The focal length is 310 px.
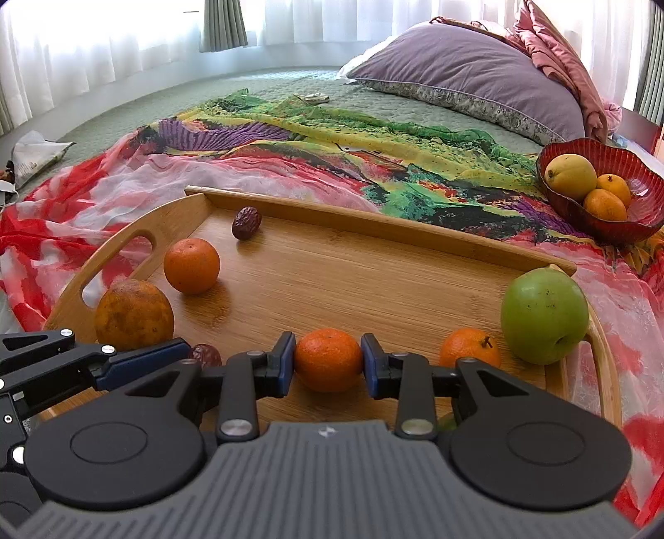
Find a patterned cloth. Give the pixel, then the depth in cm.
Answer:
(332, 157), 37.1 cm

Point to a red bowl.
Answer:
[647, 186]

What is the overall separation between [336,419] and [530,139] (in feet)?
2.373

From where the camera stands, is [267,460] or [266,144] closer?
[267,460]

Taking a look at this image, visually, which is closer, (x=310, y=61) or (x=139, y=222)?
(x=139, y=222)

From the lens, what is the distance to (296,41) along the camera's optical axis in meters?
1.293

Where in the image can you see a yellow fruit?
(571, 176)

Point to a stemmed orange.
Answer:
(469, 347)

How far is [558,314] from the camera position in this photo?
0.133m

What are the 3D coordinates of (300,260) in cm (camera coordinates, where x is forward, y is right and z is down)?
(23.4, -2.1, -0.3)

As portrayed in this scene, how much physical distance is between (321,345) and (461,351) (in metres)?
0.077

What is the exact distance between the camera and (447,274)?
0.221m

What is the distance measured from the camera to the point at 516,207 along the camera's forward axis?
0.311m

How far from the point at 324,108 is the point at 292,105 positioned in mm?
94

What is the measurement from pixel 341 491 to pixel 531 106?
2.541 ft

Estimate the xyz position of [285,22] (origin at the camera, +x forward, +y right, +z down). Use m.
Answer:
(1.230, -0.218, -1.246)

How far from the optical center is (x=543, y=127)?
0.516m

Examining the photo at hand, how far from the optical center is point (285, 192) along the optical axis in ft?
1.043

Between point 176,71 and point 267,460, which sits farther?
point 176,71

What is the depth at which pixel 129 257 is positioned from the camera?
9.40 inches

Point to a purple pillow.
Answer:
(469, 70)

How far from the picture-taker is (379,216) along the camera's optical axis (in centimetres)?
24.9

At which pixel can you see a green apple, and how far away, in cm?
[544,314], 13.7 cm
